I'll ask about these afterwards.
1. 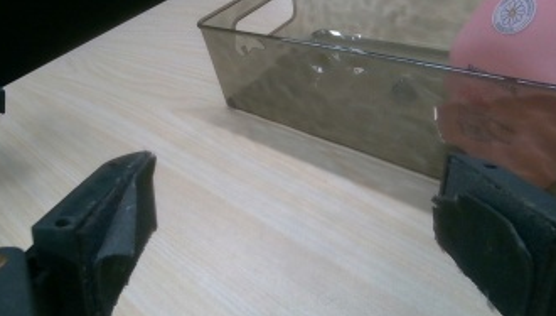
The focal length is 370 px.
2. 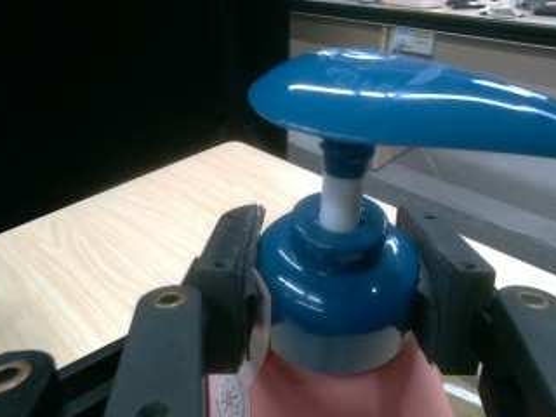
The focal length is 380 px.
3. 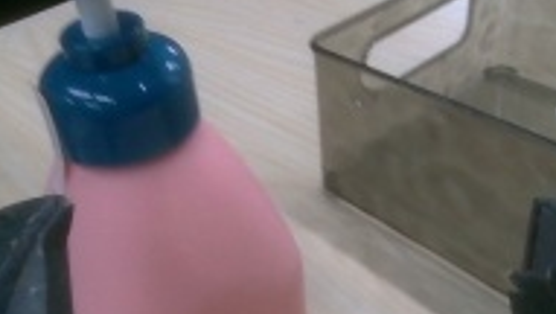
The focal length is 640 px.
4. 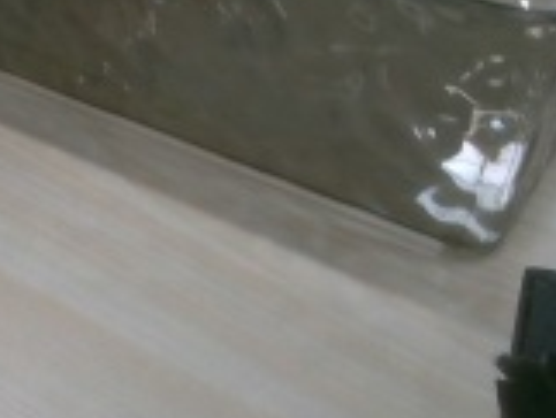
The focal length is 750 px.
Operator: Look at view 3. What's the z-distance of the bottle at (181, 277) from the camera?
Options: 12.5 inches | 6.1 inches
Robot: 6.1 inches
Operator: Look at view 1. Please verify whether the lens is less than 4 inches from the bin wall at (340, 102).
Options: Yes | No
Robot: No
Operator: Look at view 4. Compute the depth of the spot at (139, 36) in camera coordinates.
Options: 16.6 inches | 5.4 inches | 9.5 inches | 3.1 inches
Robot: 9.5 inches
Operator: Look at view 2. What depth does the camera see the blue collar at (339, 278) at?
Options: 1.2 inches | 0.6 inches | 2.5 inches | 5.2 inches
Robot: 2.5 inches
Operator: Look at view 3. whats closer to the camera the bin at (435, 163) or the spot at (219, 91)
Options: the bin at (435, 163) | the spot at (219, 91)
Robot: the bin at (435, 163)
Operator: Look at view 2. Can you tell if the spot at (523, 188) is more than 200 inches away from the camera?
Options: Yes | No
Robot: No
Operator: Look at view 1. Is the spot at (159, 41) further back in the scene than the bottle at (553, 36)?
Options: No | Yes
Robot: Yes
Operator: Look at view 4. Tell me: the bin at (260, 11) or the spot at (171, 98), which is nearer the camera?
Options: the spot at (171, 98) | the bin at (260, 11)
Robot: the bin at (260, 11)
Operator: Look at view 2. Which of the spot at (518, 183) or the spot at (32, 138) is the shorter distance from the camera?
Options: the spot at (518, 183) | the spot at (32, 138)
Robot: the spot at (32, 138)
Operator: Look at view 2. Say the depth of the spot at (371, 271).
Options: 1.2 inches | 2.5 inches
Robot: 2.5 inches
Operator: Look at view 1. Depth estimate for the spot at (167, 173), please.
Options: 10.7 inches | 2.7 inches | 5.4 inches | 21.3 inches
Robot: 10.7 inches
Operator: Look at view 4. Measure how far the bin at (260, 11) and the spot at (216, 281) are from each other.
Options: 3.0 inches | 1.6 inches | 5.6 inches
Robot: 3.0 inches
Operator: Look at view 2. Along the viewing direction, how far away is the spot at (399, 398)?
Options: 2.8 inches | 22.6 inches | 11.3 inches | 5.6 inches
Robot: 2.8 inches
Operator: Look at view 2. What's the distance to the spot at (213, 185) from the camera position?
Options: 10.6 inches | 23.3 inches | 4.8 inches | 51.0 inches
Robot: 23.3 inches
